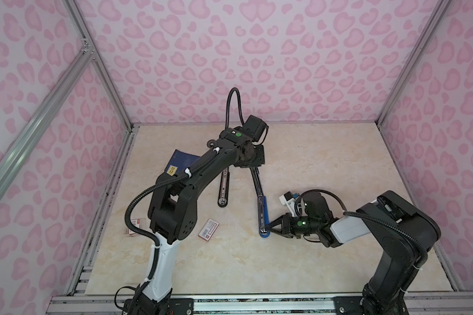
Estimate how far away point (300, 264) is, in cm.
83.8
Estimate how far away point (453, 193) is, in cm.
87.6
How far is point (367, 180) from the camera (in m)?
1.039
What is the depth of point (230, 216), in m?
0.940
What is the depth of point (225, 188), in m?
0.979
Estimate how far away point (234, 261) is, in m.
0.845
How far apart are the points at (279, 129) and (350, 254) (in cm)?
58.4
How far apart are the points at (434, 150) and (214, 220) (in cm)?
83.4
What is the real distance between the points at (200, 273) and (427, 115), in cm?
98.1
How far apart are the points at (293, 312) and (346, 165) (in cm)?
58.6
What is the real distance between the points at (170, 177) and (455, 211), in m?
0.918
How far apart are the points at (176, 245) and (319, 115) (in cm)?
92.4
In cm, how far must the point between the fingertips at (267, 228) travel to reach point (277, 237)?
4.3
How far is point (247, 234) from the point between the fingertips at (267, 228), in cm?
7.1
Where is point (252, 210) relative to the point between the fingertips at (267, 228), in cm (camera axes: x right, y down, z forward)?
-4.8, -4.6, 6.0
